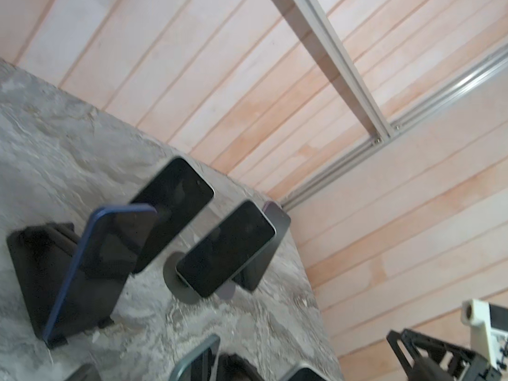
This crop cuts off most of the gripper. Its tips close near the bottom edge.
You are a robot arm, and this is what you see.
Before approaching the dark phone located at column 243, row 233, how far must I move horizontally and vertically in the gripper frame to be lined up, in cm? 1.3 cm left, 16.2 cm down
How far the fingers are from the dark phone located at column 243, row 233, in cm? roughly 36.8 cm
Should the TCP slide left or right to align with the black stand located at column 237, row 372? left
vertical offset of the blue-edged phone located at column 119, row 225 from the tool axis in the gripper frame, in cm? 6.2 cm down
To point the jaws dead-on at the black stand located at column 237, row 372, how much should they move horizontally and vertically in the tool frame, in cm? 2.4 cm left, 35.9 cm down
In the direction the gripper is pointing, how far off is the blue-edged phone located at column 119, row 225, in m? roughly 0.187 m
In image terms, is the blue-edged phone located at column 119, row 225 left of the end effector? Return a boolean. true
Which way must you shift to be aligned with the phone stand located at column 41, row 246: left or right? left
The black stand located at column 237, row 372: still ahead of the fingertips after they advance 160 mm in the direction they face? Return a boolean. true
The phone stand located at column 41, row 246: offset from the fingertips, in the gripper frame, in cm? 23.9 cm left, 11.8 cm down, 23.7 cm forward
